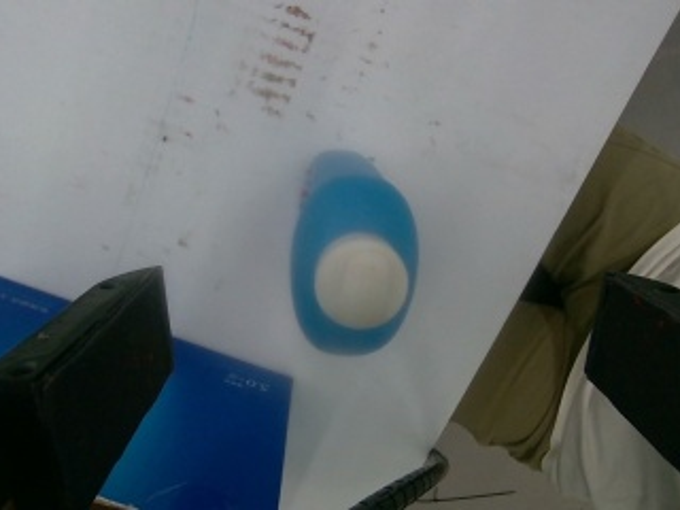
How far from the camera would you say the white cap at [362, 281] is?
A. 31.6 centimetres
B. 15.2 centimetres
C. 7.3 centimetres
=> B.
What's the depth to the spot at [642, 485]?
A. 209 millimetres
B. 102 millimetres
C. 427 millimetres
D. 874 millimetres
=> C.
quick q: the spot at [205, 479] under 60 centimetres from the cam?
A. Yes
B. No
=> A.
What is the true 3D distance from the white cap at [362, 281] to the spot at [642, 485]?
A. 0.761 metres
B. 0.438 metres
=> B.
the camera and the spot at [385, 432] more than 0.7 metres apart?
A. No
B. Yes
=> A.
